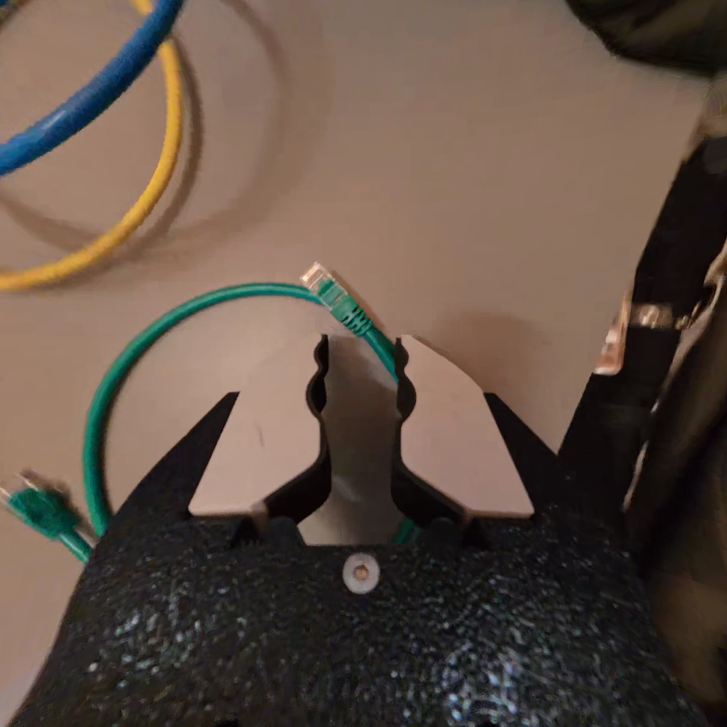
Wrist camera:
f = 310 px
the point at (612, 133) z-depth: 15.6 cm
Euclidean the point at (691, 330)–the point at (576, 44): 16.7 cm
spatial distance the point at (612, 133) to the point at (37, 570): 36.8 cm
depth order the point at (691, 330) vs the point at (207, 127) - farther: The point at (691, 330)
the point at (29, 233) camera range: 15.2 cm
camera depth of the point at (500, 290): 15.7 cm
